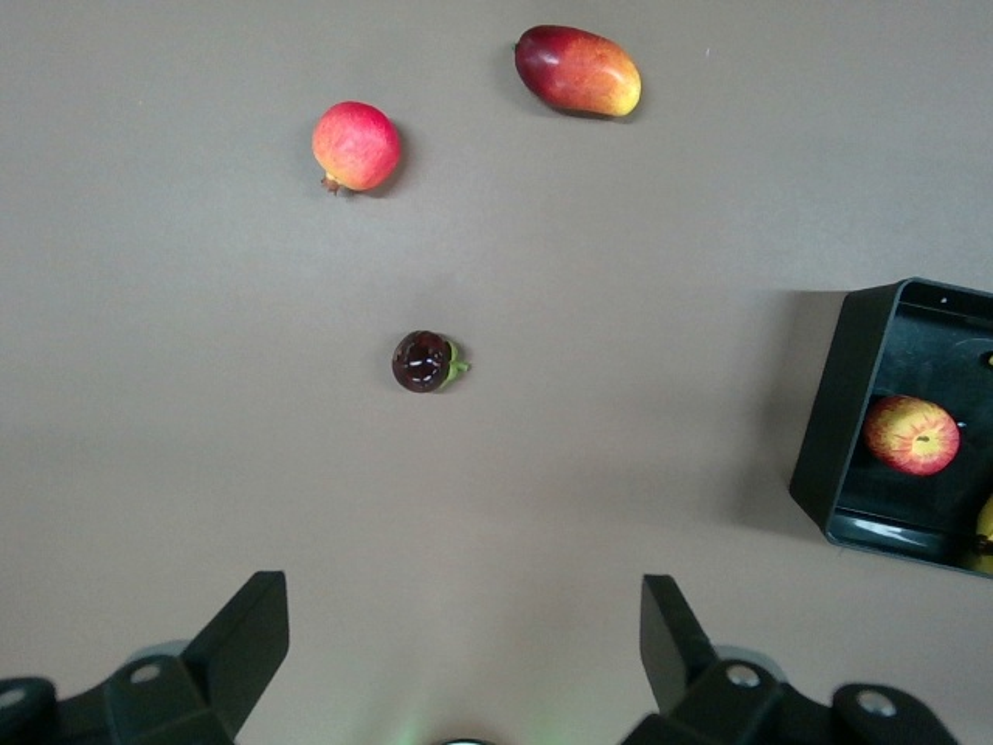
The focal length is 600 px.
If a bug swapped left and right in a detector, which object would it wrongly call the left one, the apple or the mango?

the apple

Which arrow key, left or right, moves a cursor on this image from the red fruit at (x=356, y=146) toward the mango?

right

Imagine arms parked at each side of the frame. Which arm, right or left, would need to stretch less to reach the box at (x=846, y=404)?

right

In pixel coordinates with the origin at the top-left and y increasing downward, which has the larger y value: the apple or the mango?

the apple

If the camera were centred on the dark fruit at (x=422, y=360) and should pan to centre the apple, which pan direction would be an error, left or right?

left

